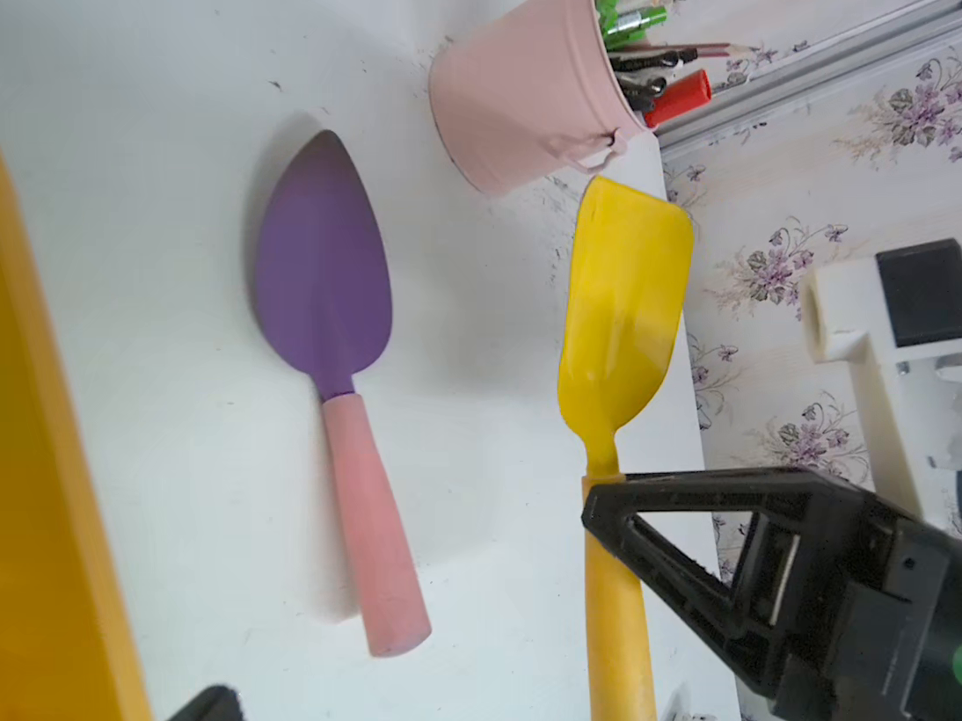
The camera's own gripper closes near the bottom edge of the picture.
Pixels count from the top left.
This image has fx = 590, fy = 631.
**Question:** does the gripper need to shift left to line up with the purple shovel @ x=324, y=279
A) No B) Yes
**Answer:** B

**Question:** Shift needed to aim at the pink pen cup @ x=528, y=103, excluding any forward motion?
A) 1 cm left, 7 cm up B) 1 cm left, 7 cm down
**Answer:** A

**Question:** Tell me whether the pink handle @ x=376, y=546 is left or right of the end effector.
A) left B) right
**Answer:** A

**Question:** Along the gripper's forward direction, how far do the fingertips have left to the pink pen cup @ x=528, y=103?
A) 19 cm B) 31 cm
**Answer:** B

